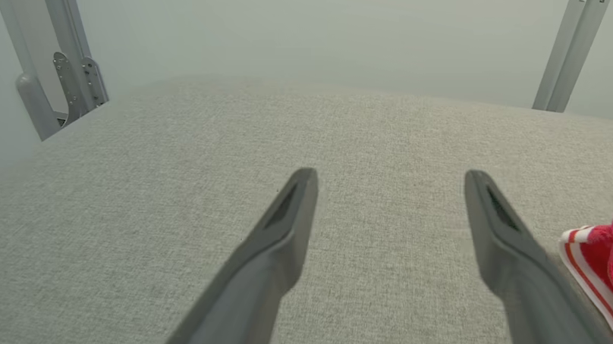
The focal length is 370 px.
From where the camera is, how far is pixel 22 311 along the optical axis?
0.736ft

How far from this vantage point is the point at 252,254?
0.080 m

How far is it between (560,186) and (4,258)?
401mm

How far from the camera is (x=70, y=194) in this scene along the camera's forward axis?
0.999 feet

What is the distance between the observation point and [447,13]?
2.116ft

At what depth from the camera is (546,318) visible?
0.190 ft

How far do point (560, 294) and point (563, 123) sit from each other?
16.68 inches

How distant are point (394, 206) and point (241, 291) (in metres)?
0.210

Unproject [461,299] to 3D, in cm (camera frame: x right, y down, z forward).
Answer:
(9.1, 7.6, 20.7)

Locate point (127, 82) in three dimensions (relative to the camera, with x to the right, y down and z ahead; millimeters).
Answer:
(-395, -201, 899)

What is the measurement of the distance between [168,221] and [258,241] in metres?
0.207

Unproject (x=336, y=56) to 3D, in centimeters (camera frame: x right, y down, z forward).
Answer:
(6.1, -23.6, 74.6)

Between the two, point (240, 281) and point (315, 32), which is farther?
point (315, 32)

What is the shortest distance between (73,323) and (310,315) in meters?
0.125

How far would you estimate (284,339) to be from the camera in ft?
0.656

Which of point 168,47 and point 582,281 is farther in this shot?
point 168,47

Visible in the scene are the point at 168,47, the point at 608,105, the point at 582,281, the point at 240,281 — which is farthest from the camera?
the point at 168,47

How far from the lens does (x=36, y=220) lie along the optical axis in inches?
11.12

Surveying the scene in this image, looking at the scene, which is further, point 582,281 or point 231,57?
point 231,57

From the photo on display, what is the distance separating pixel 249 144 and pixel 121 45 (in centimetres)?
65.7

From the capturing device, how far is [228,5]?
2.444 ft

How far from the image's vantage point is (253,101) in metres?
0.428

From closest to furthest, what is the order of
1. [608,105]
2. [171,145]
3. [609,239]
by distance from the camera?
[609,239]
[171,145]
[608,105]
